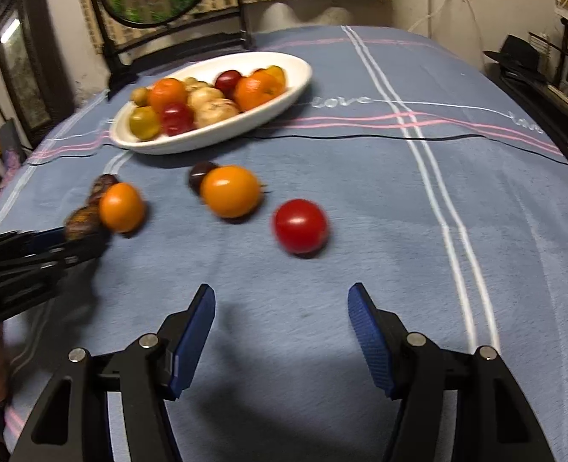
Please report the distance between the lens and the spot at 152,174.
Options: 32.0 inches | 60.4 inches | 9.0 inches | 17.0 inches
9.0 inches
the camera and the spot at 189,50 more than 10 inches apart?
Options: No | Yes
Yes
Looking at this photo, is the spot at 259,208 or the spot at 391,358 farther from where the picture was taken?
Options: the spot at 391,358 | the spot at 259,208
the spot at 259,208
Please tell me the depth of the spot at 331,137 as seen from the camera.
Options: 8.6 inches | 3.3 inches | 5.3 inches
8.6 inches
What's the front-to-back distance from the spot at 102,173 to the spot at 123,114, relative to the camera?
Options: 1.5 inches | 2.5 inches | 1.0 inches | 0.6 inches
1.5 inches
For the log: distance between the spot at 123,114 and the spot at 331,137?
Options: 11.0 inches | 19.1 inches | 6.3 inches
11.0 inches
